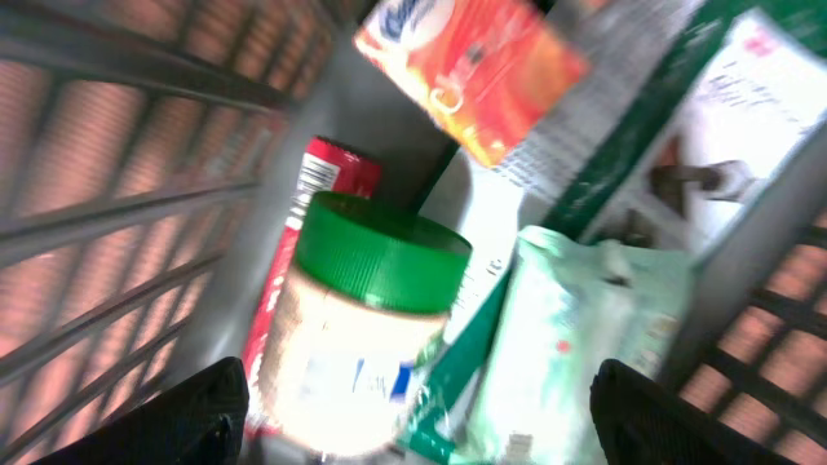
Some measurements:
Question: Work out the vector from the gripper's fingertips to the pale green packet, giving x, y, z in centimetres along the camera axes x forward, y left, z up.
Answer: [8.2, -7.7, 0.6]

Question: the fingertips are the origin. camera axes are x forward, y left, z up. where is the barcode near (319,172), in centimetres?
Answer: [8.9, 4.2, 6.0]

